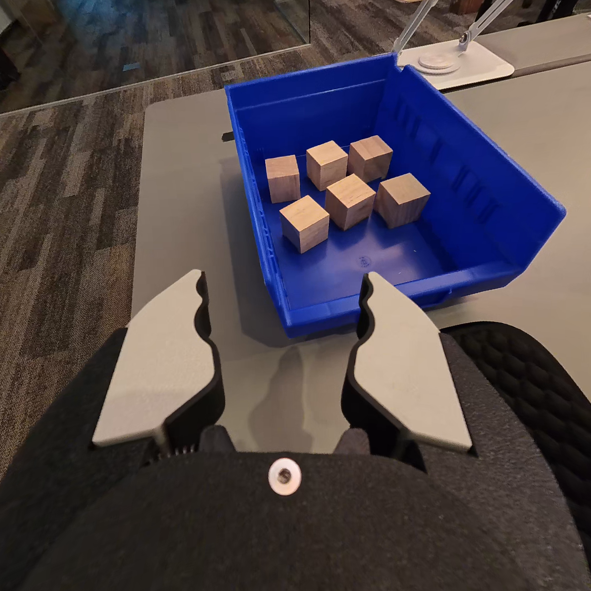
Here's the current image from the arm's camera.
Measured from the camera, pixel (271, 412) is 0.234m away.
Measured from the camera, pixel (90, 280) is 1.219m away.
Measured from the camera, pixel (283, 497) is 0.048m away.
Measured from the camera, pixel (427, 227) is 0.315m away.
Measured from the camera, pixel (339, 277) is 0.291m away.
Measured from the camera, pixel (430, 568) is 0.042m away.
